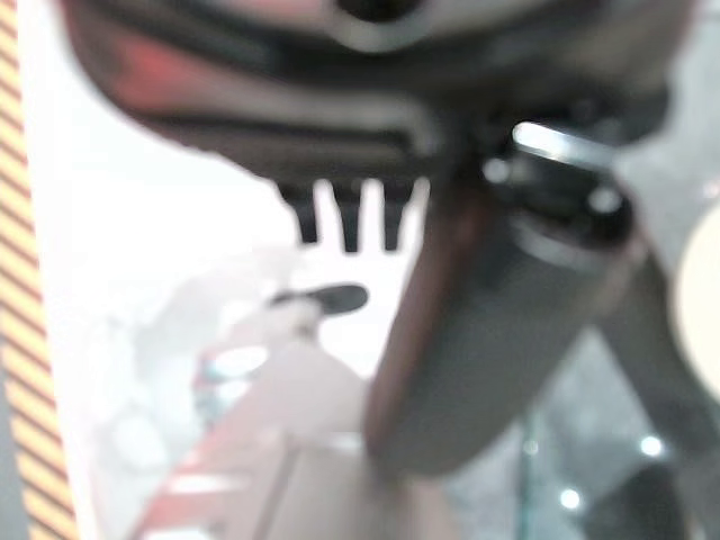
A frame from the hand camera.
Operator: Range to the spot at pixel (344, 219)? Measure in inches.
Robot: 6.6in from the camera.
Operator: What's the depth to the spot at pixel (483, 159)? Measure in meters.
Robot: Somewhere near 0.060m.
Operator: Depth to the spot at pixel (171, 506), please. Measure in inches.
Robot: 4.8in, roughly.
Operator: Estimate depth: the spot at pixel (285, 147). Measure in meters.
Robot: About 0.067m from the camera.
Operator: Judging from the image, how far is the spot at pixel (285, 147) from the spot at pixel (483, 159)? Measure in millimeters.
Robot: Estimated: 38mm.
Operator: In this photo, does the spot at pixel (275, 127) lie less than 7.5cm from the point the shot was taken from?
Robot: yes
